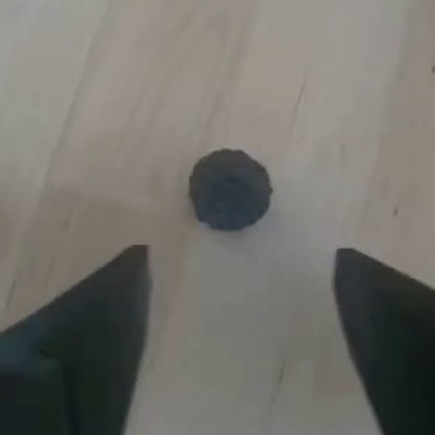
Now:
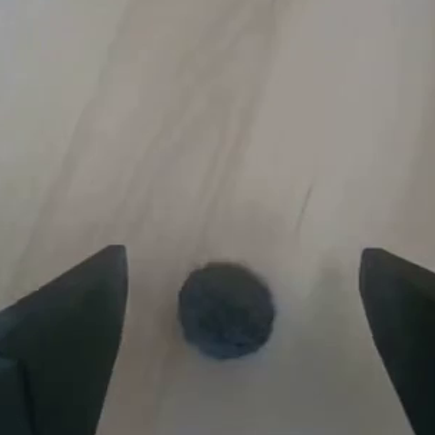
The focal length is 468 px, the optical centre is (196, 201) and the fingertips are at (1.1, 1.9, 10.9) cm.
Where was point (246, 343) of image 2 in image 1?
[246, 217]
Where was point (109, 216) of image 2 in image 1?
[125, 118]
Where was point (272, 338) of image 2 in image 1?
[270, 214]
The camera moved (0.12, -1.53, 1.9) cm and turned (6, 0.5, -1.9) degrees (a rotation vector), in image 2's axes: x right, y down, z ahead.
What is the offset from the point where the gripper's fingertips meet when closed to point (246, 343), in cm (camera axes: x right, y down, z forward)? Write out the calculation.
Match in image 1: (246, 217)
Lens distortion: small
Corrected for the turn = (246, 217) rotated by (-6, -0.5, 1.9) degrees = (241, 268)
Parallax in y = 268 - 343 = -75 px
Pixels from centre = 268 - 201 = 67 px
Depth = (focal length × move down - pixels from centre × move ahead) / parallax = (468 × (-1.53) - 67 × 1.9) / (-75) = (-716.04 - 127.3) / (-75) = -843.34 / (-75) = 11.2 cm
Right of the camera = (x - centre x) × depth / focal length = (246 - 196) × 11.2 / 468 = 1.2 cm
Down from the camera = (y - centre y) × depth / focal length = (343 - 201) × 11.2 / 468 = 3.4 cm
Offset = (right, down, depth) - fingertips = (1.2, 3.4, 11.2) - (1.1, 1.9, 10.9) = (0.1, 1.5, 0.3) cm
Between the fingers? maybe
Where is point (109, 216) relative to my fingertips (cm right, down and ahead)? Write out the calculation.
Match in image 1: (125, 118)
Lens distortion: small
Corrected for the turn = (125, 118) rotated by (-6, -0.5, 1.9) degrees = (124, 165)
Parallax in y = 165 - 216 = -51 px
Pixels from centre = 165 - 201 = -36 px
Depth = (focal length × move down - pixels from centre × move ahead) / parallax = (468 × (-1.53) - (-36) × 1.9) / (-51) = (-716.04 - (-68.4)) / (-51) = -647.64 / (-51) = 12.7 cm
Right of the camera = (x - centre x) × depth / focal length = (109 - 196) × 12.7 / 468 = -2.4 cm
Down from the camera = (y - centre y) × depth / focal length = (216 - 201) × 12.7 / 468 = 0.4 cm
Offset = (right, down, depth) - fingertips = (-2.4, 0.4, 12.7) - (1.1, 1.9, 10.9) = (-3.5, -1.5, 1.8) cm
Between the fingers? no
